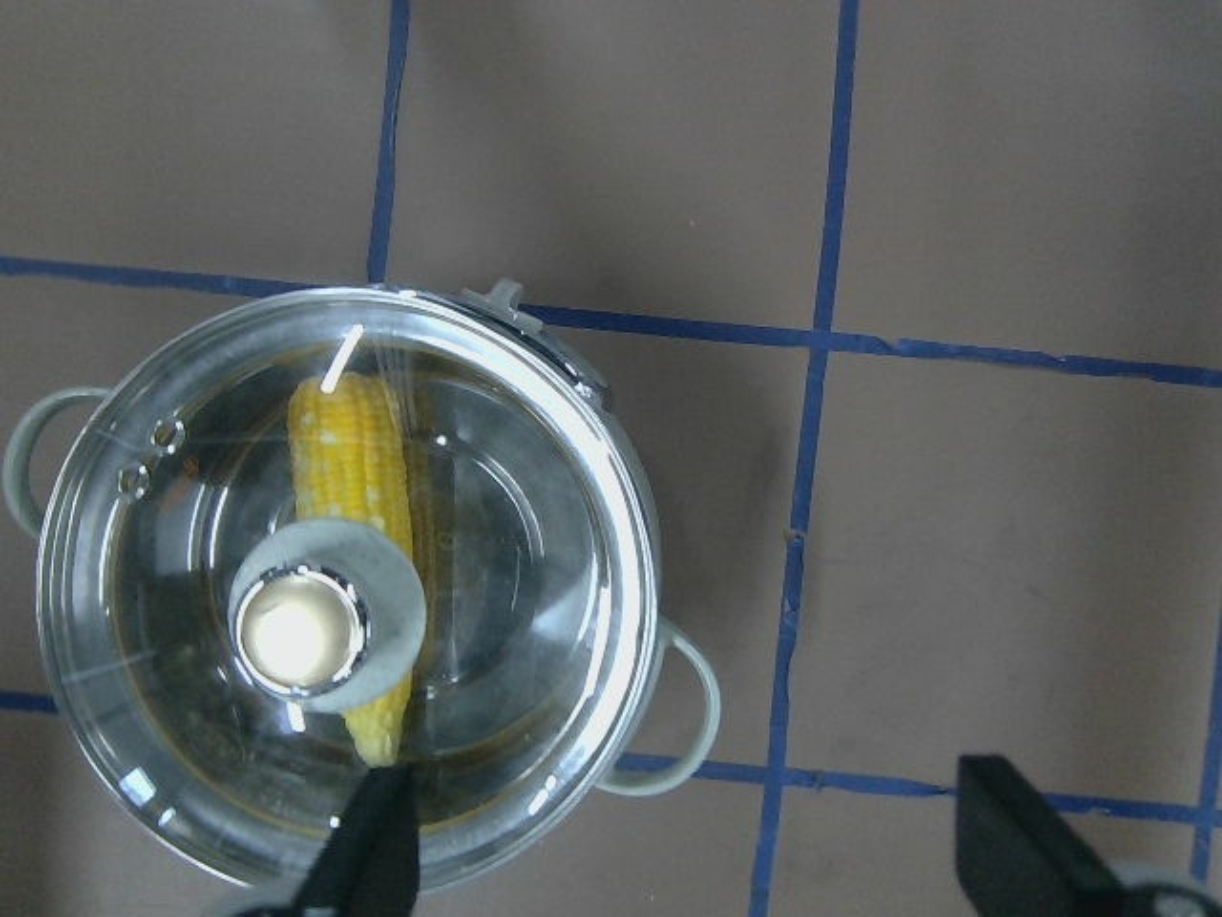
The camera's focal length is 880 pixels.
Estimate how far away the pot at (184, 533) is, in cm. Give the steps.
Physical size ≈ 24.5 cm
Opposite edges: (57, 696), (647, 488)
Size in the image = √((647 − 57)² + (696 − 488)²) = 626 px
Distance from the camera = focal length × physical size / size in the image = 880 × 24.5 / 626 = 34.4 cm
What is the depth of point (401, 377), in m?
0.393
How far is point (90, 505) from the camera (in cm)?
35.0
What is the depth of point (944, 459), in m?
0.474
